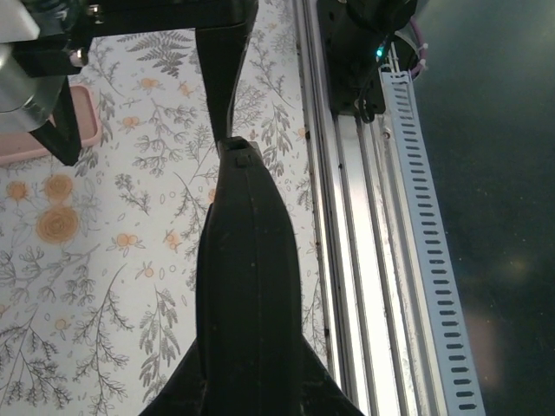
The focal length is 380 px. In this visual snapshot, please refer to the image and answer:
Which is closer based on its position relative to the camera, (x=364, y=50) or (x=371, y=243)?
(x=371, y=243)

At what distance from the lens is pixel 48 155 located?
0.37 meters

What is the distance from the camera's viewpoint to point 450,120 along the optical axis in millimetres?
512

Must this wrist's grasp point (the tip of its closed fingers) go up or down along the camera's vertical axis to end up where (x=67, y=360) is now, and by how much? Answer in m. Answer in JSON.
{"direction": "down", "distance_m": 0.099}

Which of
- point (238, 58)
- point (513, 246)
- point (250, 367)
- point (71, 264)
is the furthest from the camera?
point (513, 246)

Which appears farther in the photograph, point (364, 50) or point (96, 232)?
point (364, 50)

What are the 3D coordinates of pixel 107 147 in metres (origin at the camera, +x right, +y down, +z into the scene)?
(-0.185, -0.065, 0.390)

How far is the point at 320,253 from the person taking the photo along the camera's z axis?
407 mm

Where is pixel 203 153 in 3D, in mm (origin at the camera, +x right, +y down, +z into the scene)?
(-84, -61, 414)

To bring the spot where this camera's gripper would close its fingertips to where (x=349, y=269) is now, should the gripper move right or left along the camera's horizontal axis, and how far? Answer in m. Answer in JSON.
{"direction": "right", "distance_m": 0.082}

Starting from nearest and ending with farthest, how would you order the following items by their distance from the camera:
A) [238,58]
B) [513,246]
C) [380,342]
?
[238,58]
[380,342]
[513,246]

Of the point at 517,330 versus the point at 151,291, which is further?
the point at 517,330

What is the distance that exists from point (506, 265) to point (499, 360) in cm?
10.5

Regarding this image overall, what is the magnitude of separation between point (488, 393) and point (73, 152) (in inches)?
17.04

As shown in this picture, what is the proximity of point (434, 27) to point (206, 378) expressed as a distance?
0.64m

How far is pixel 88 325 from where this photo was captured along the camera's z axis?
325mm

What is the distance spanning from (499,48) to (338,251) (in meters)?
0.43

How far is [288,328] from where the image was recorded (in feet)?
0.21

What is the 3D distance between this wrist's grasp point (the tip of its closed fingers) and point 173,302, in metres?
0.28

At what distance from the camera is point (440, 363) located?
0.39 meters

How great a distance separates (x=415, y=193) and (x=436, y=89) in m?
0.17

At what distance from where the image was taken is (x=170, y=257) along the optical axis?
365 millimetres

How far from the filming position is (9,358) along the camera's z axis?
0.985 feet

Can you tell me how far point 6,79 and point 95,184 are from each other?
11.99 inches

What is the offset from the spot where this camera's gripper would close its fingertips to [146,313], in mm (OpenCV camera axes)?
(-116, 65, 246)

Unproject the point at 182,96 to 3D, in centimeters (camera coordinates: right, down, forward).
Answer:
(-11.3, -13.2, 43.6)

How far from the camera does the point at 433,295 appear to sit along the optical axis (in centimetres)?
41.4
